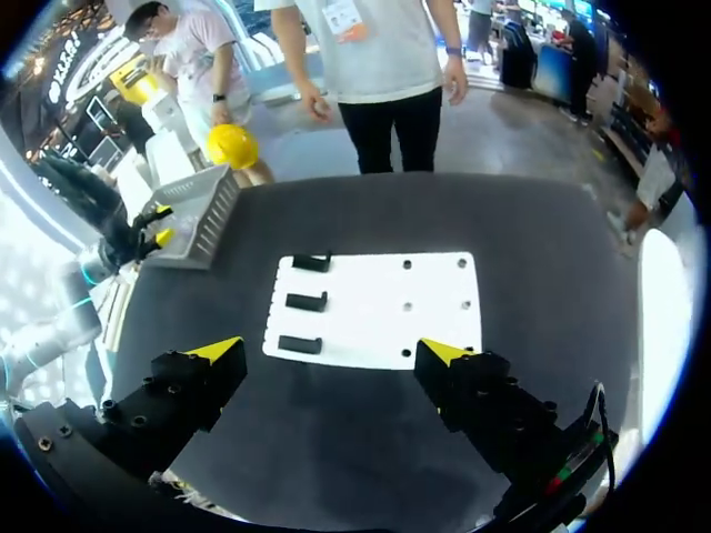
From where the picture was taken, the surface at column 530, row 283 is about 25.9 cm away.
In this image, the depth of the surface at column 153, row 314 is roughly 40.2 cm.
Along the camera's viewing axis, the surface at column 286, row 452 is 23.5 cm out.
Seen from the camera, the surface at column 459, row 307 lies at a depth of 27.2 cm.
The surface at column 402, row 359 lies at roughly 26.4 cm from the camera.
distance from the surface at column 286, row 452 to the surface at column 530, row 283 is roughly 41.9 cm
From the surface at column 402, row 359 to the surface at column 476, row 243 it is 19.9 cm.
